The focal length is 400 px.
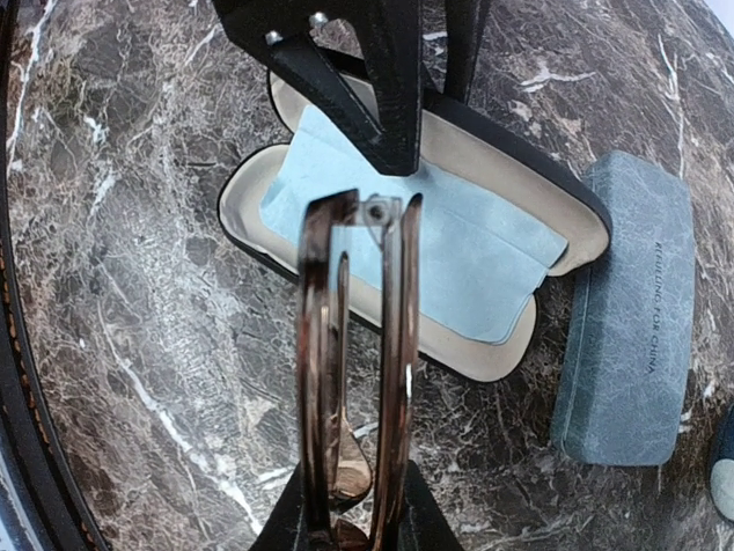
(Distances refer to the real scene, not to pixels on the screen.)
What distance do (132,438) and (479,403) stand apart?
18.0 cm

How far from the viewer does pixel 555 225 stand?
5.77 inches

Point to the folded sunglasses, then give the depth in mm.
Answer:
(394,332), 73 mm

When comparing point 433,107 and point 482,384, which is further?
point 482,384

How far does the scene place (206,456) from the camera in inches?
6.78

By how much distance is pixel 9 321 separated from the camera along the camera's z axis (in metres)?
0.179

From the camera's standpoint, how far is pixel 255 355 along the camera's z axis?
0.183 meters

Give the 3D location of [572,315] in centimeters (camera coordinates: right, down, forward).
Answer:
(10.8, 2.1, 18.9)

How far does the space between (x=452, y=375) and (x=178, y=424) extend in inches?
5.43

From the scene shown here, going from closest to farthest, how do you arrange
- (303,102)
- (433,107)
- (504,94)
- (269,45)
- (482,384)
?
1. (269,45)
2. (433,107)
3. (303,102)
4. (482,384)
5. (504,94)

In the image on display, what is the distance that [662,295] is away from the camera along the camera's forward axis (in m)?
0.163

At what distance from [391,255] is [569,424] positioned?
0.151 meters

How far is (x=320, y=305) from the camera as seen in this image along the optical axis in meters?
0.069

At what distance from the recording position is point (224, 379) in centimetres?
18.0

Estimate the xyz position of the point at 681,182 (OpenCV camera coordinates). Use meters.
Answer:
(0.183, -0.054, 0.176)

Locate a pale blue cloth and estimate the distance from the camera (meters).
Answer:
(435, 240), 0.165 meters

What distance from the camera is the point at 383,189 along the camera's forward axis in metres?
0.170

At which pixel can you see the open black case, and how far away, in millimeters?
(244, 196), 181 millimeters

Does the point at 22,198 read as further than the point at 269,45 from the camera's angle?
Yes

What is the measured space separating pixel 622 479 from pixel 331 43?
1.039 ft
